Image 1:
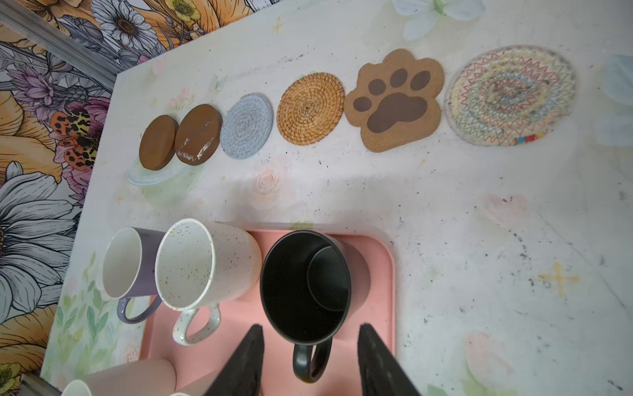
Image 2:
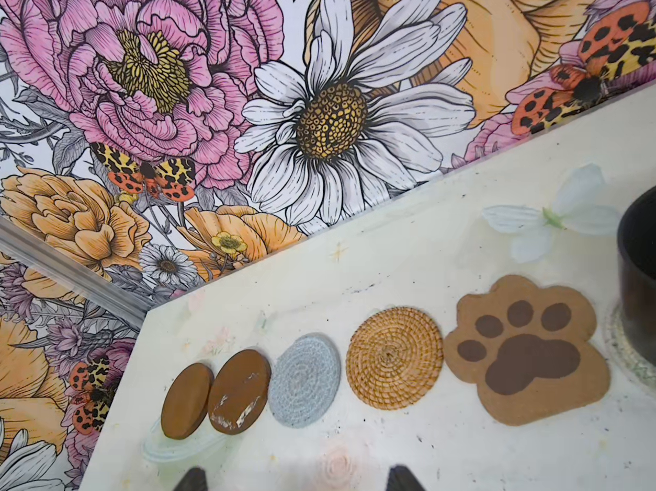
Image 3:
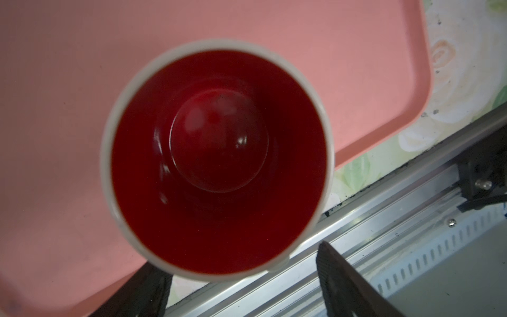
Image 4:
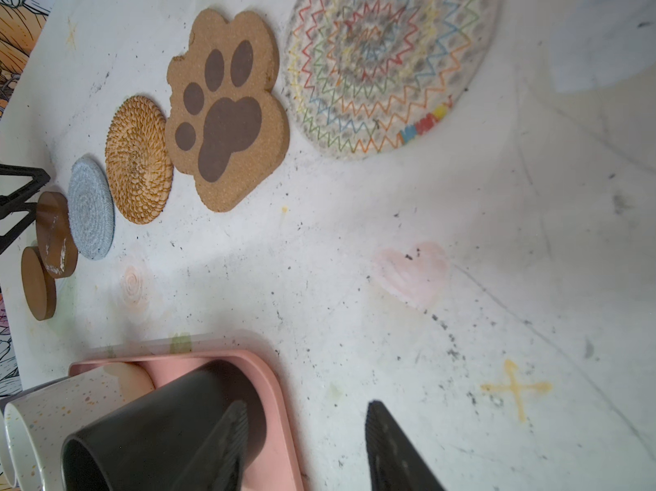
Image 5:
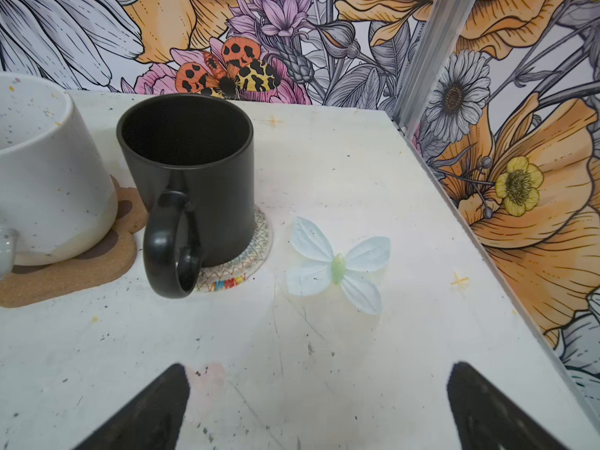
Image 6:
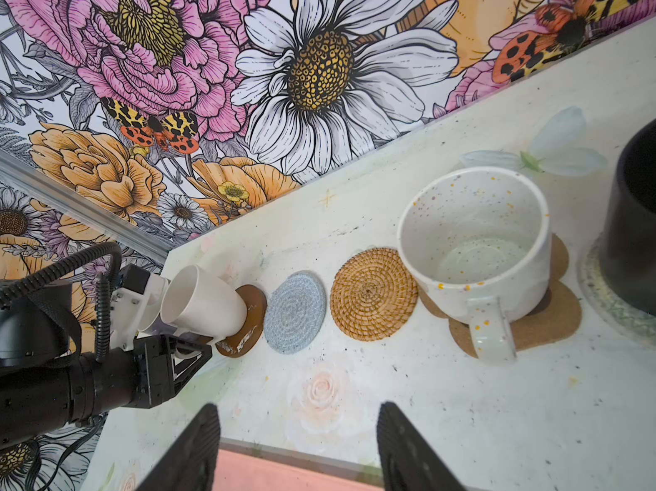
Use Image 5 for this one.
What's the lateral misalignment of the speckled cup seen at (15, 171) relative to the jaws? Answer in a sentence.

I need to move sideways to line up with the speckled cup seen at (15, 171), and the move is 15.8 centimeters left.

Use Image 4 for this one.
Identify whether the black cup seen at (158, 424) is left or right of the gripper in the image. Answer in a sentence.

The side of the gripper that the black cup seen at (158, 424) is on is the left.

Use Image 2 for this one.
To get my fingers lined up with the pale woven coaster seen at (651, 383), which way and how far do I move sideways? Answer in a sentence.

The left/right gap between the gripper fingers and the pale woven coaster seen at (651, 383) measures 24.2 centimeters right.

